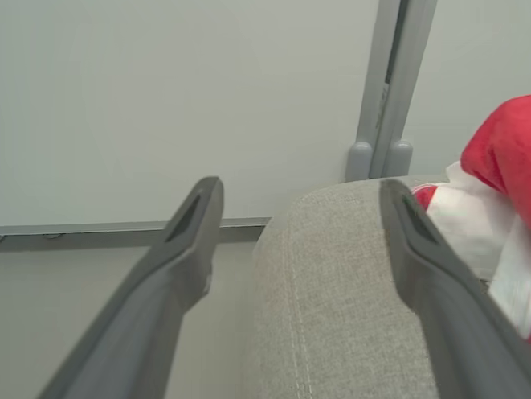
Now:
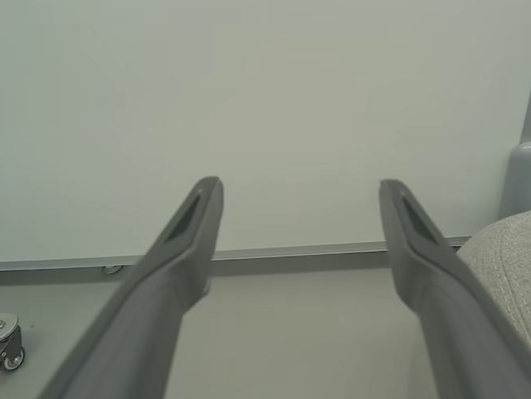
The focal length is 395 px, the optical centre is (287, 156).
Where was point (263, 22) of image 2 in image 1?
[147, 24]
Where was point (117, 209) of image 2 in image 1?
[1, 181]
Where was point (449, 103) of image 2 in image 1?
[301, 107]
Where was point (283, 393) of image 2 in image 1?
hidden
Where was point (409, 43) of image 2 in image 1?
[269, 56]
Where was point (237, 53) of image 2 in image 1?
[123, 48]
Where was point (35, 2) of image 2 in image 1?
out of view
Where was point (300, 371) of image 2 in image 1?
hidden
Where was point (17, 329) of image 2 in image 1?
out of view
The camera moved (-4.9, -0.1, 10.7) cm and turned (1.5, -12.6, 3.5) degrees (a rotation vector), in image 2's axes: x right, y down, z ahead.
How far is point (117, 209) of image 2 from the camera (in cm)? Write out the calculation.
Match in image 1: (1, 181)
Lens distortion: small
Corrected for the turn = (1, 181) rotated by (-1.5, 12.6, -3.5) degrees = (118, 201)
Shift in y = 201 - 209 = -8 px, too small to triangulate
Depth ≈ 59.0 cm
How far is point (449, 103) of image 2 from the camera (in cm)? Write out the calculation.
Match in image 1: (301, 107)
Lens distortion: small
Corrected for the turn = (301, 107) rotated by (-1.5, 12.6, -3.5) degrees = (387, 113)
Shift in x = 387 - 449 = -62 px
Pixels from centre = 387 - 287 = 100 px
Depth = (focal length · move right - pixels from centre · move ahead) / shift = (395 · (-4.9) - 100 · 10.7) / (-62) = (-1935.5 - 1070) / (-62) = -3005.5 / (-62) = 48.5 cm
